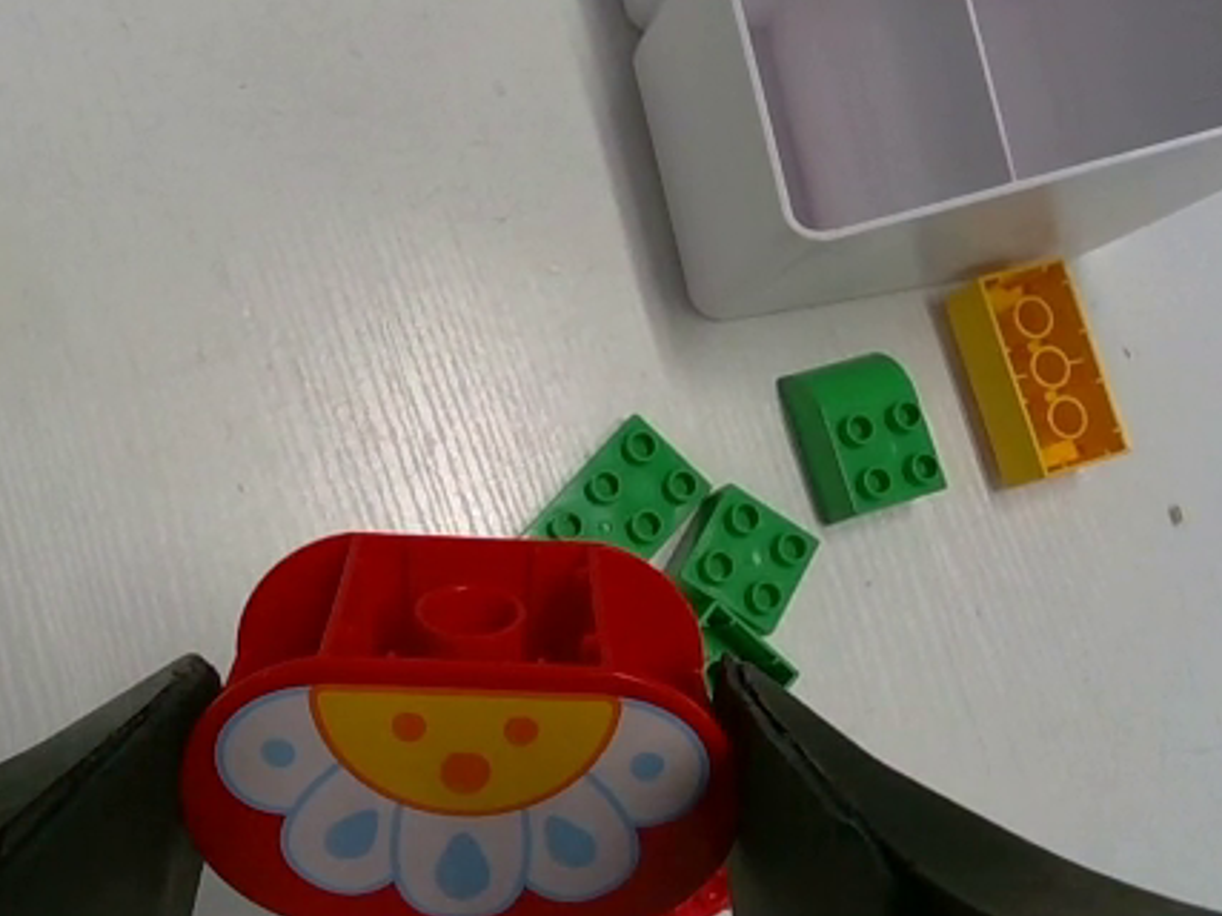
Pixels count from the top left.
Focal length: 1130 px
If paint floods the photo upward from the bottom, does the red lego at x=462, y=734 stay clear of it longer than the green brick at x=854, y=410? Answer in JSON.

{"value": "no"}

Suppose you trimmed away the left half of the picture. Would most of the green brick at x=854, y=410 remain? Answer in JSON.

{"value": "yes"}

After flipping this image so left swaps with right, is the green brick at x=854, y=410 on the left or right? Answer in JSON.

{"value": "left"}

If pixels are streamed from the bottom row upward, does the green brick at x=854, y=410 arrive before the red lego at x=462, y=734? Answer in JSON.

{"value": "no"}

